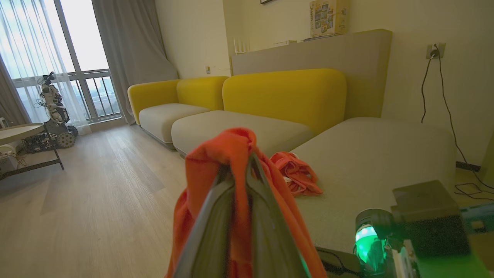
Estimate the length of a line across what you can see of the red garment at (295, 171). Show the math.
Physical size ≈ 14.6 cm
Endpoints: (283, 151), (311, 195)
Size in pixels = √((311 − 283)² + (195 − 151)²) = 52 px
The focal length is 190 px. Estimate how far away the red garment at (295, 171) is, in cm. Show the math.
Depth = focal length × physical size / size in pixels = 190 × 14.6 / 52 = 53.3 cm
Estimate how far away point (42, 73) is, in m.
2.55
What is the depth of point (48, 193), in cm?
138.2
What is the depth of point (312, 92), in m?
1.22
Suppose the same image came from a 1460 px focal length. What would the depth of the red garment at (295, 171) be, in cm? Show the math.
Depth = focal length × physical size / size in pixels = 1460 × 14.6 / 52 = 409.9 cm
